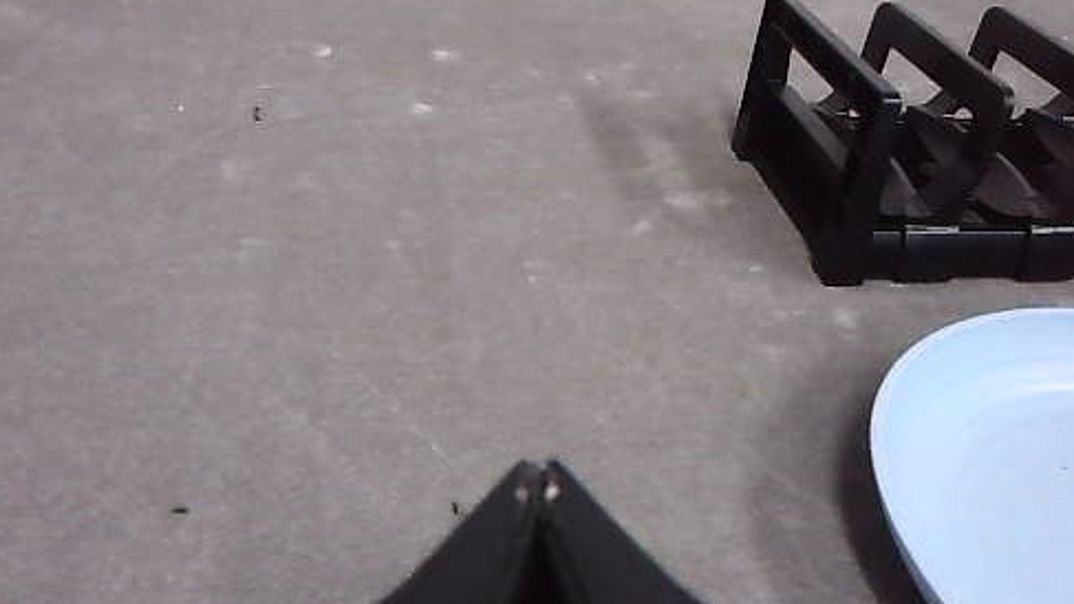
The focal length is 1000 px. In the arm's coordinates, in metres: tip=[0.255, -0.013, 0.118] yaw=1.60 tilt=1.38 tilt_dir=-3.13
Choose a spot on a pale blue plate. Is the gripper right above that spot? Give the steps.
Pale blue plate: pixel (1046, 439)
Where the gripper would land: below the image
Error right in the image ≈ 0.172 m
Error up in the image ≈ 0.148 m
Image right, in the arm's axes = (cos(yaw), sin(yaw)) = (cos(1.60), sin(1.60)) = (-0.029, 1.000)
Image up, in the arm's axes = (-sin(yaw), cos(yaw)) = (-1.000, -0.029)
Move = error right × image right + error up × image up = 0.172 × (-0.029, 1.000) + 0.148 × (-1.000, -0.029) = (-0.153, 0.168) m
Target = tip + move = (0.255, -0.013) + (-0.153, 0.168) = (0.102, 0.155) m
Distance to move = √((-0.153)² + 0.168²) = 0.227 m
Lined up (within 0.02 m)? 0.227 ≥ 0.02, so no
